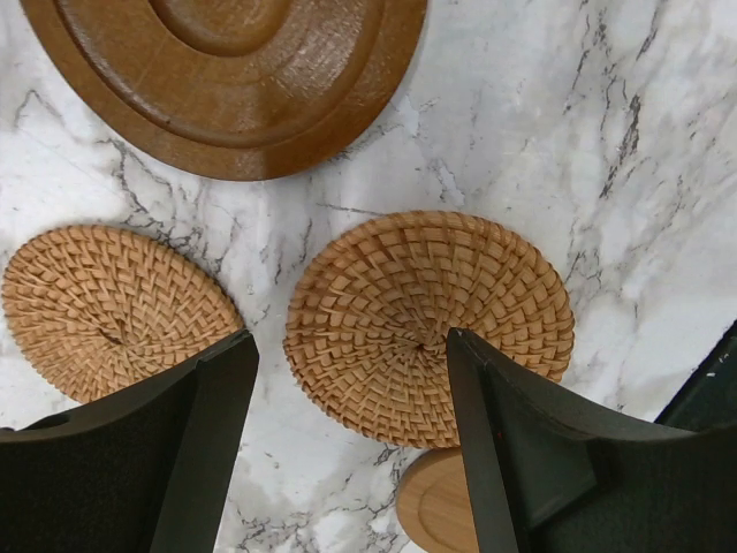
(1) How far away from the viewer does point [435, 154] sit in mm?
Solution: 141 mm
(2) What distance separates point [694, 349] from the camera in mm?
Solution: 167 mm
(3) Check which of point [449, 457] and point [473, 146] is farther from the camera.
Solution: point [449, 457]
